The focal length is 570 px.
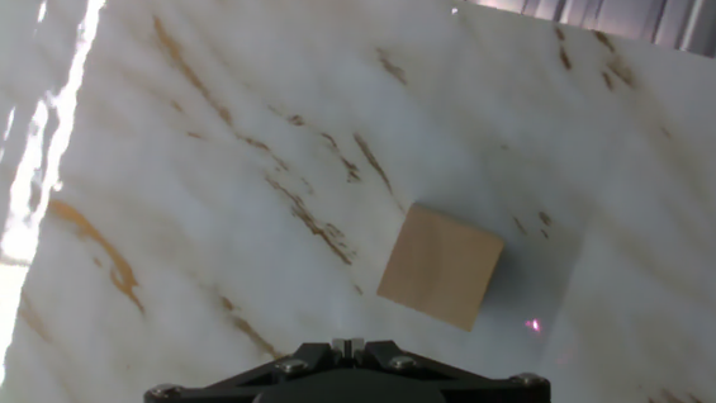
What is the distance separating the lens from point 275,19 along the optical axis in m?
0.408

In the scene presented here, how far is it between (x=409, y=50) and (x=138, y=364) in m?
0.301

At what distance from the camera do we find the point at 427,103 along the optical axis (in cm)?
39.5

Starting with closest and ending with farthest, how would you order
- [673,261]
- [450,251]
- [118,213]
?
[450,251]
[673,261]
[118,213]

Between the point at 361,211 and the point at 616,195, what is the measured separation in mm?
171

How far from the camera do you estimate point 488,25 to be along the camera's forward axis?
38.8 cm

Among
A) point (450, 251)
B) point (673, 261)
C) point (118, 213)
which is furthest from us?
point (118, 213)

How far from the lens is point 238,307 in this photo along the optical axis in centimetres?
41.6

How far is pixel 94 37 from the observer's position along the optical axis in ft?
1.396

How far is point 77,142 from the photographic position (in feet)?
1.408

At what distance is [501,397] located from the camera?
11.9cm

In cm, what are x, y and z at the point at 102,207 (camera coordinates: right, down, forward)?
(-19.0, 0.4, 42.8)

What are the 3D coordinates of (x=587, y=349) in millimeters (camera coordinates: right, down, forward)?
(153, 98, 386)

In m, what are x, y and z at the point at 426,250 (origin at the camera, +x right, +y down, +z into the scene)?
(0.040, 0.029, 0.338)

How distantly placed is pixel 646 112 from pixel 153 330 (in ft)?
1.233

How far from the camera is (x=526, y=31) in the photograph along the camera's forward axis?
1.264ft

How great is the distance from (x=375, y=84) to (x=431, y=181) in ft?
0.258

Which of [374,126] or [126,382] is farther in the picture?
[126,382]

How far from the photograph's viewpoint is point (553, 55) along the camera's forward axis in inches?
15.09

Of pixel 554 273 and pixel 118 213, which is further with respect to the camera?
pixel 118 213

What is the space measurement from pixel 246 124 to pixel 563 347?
26.8 cm

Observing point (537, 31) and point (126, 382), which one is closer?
point (537, 31)

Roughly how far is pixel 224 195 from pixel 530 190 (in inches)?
8.47
